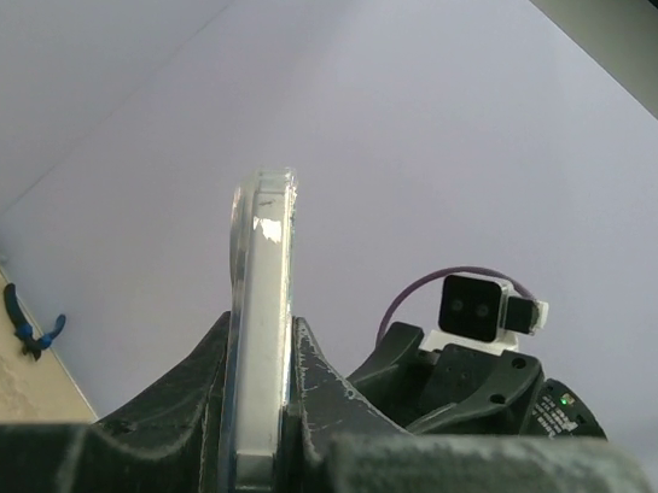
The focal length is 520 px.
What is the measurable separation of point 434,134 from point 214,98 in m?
0.371

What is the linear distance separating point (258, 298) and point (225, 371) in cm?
1.7

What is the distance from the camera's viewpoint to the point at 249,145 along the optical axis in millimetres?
855

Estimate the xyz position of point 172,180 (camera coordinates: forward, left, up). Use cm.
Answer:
(86.9, 26.9, 11.3)

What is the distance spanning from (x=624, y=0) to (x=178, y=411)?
10.013 feet

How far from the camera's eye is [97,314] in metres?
0.865

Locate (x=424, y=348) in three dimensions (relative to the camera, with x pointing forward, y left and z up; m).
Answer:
(0.347, -0.062, -0.067)

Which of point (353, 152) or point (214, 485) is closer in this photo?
point (214, 485)

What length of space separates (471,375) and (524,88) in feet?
2.050

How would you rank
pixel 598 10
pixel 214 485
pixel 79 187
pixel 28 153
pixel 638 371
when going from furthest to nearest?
pixel 598 10 → pixel 79 187 → pixel 28 153 → pixel 638 371 → pixel 214 485

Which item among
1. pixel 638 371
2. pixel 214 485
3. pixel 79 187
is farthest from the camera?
pixel 79 187

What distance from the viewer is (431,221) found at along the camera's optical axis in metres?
0.805

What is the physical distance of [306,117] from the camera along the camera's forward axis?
846 millimetres

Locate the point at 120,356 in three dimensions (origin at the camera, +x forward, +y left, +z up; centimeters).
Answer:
(85.2, 35.3, -18.5)

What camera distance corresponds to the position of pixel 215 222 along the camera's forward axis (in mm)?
852

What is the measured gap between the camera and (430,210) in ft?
2.648

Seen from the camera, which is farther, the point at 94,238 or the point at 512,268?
the point at 94,238

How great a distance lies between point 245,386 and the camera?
8.7 centimetres

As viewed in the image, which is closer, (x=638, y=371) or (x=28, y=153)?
(x=638, y=371)

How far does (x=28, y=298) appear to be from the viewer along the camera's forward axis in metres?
0.885

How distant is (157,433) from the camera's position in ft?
0.222

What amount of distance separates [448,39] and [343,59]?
6.59 inches

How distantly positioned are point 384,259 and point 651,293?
37.4 cm
